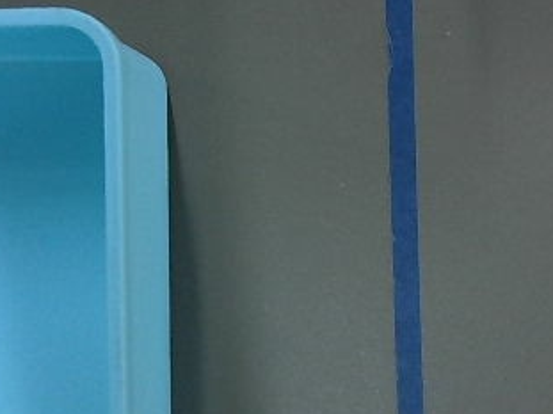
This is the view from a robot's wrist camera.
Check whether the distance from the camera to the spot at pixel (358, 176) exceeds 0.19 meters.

yes

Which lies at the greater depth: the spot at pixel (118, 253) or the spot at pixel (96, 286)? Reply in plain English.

The spot at pixel (96, 286) sits farther back.

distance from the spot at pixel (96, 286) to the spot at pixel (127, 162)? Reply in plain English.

That's roughly 0.114 meters.

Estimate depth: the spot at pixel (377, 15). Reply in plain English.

Looks like 0.306 meters.

